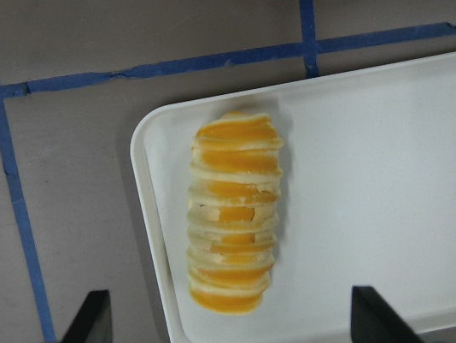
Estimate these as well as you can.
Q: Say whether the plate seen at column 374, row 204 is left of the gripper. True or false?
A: False.
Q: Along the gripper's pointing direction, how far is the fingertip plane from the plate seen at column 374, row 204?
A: 16 cm.
